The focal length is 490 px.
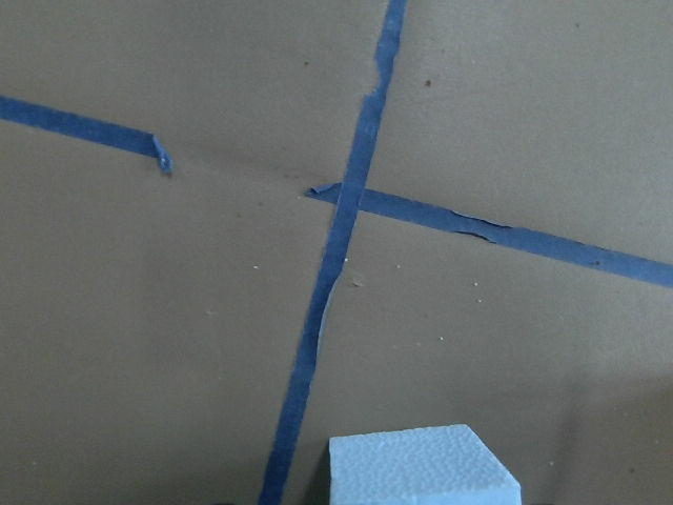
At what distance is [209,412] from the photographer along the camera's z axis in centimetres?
20.8

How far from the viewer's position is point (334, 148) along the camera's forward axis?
0.214 meters

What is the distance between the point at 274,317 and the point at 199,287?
3.5 centimetres

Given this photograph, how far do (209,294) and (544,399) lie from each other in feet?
0.501

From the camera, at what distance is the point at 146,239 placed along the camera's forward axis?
0.210 meters

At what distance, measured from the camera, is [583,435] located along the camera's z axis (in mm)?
212

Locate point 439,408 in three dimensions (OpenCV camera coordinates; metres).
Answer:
(0.044, 0.068, 0.211)

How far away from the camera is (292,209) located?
21.3 cm

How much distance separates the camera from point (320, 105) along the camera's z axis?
0.705 ft

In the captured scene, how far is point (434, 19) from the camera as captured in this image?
0.218 m

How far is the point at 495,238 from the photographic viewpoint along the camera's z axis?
0.705 feet

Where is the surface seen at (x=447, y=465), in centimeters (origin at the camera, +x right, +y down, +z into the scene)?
(3.8, 7.5, 17.1)

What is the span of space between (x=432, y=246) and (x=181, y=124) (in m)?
0.122

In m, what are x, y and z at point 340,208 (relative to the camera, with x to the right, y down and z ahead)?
(0.001, -0.018, 0.213)

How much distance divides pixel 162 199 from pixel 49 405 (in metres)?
0.100

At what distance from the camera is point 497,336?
0.213 meters

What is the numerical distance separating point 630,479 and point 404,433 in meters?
0.103
